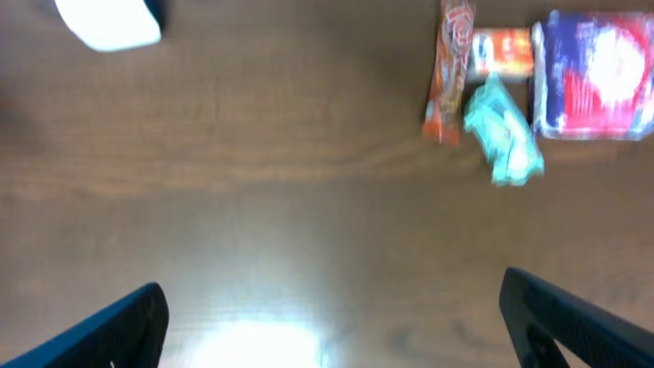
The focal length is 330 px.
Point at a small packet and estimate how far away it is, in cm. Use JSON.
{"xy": [496, 122], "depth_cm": 36.9}
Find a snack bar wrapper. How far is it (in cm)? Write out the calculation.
Pixel: (441, 124)
Endpoints: (435, 69), (465, 73)
Size in pixels = √((465 − 435)² + (73 − 69)²) = 30 px
Actual size ≈ 3.6 cm
Depth = focal length × actual size ÷ size in pixels = 330 × 3.6 ÷ 30 = 39.6 cm
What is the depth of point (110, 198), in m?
0.395
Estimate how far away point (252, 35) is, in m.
0.413
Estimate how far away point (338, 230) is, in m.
0.395
